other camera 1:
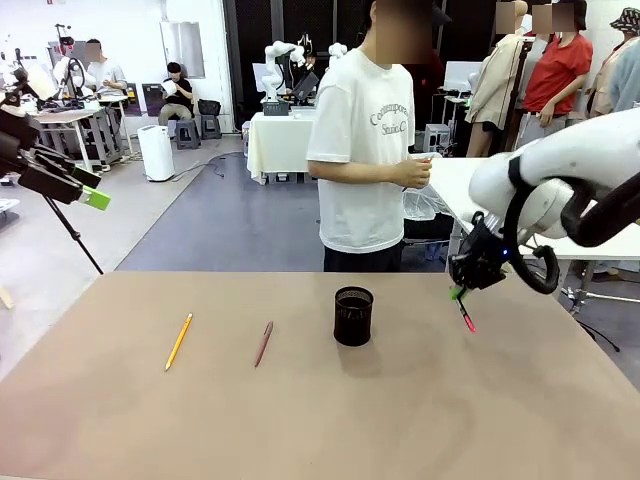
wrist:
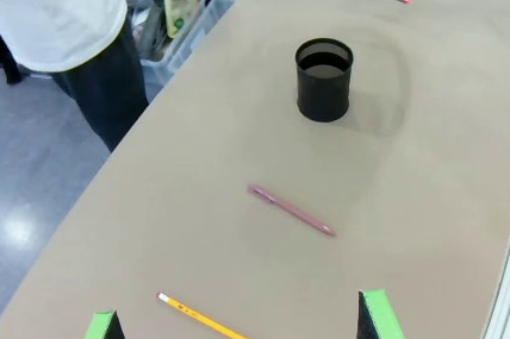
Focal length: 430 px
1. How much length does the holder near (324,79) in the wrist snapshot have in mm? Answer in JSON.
{"result_mm": 127}
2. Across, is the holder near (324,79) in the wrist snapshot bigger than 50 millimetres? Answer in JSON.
{"result": true}
